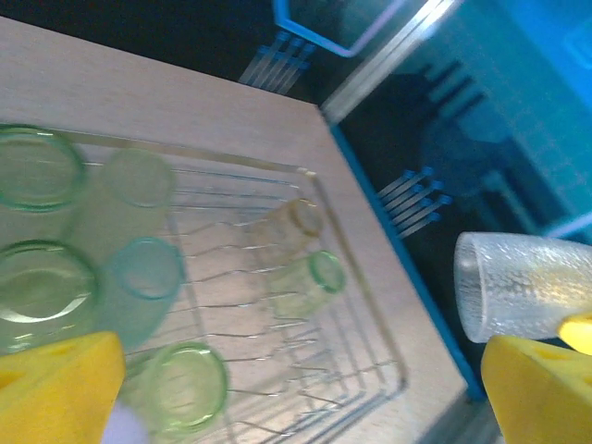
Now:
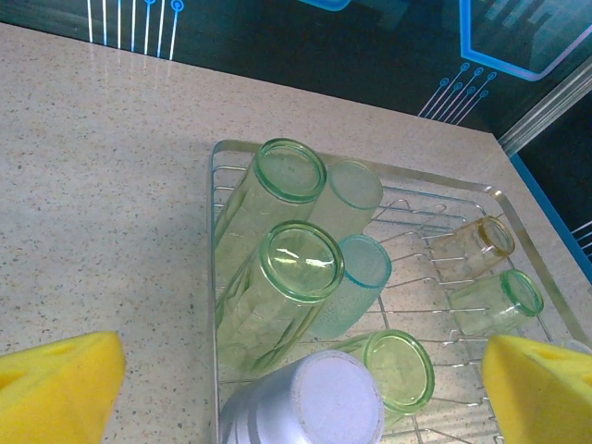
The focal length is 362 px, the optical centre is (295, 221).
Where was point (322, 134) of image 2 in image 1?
[125, 102]
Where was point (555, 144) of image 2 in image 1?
[365, 117]
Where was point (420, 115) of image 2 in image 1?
[243, 82]
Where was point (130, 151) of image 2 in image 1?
out of view
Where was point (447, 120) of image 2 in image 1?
[270, 89]
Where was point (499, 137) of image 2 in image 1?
[320, 108]
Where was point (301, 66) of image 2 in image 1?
[90, 13]
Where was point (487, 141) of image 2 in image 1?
[309, 111]
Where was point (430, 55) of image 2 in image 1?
[247, 20]
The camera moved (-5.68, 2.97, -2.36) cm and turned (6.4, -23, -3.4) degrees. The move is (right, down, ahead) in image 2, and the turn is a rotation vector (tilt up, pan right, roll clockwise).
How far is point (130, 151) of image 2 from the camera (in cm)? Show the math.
Match in image 1: out of view, so can't triangulate
Estimated depth ≈ 43.7 cm
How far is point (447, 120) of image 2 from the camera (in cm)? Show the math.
Match in image 1: (270, 89)
Lens distortion: small
Without the rotation = (270, 89) rotated by (-6.4, 23, 3.4) degrees = (425, 131)
Shift in x = 425 - 447 = -22 px
Pixels from centre = 425 - 295 = 130 px
Depth = (focal length * move right - pixels from centre * move ahead) / shift = (362 * (-5.68) - 130 * (-2.36)) / (-22) = (-2056.16 - (-306.8)) / (-22) = -1749.36 / (-22) = 79.5 cm
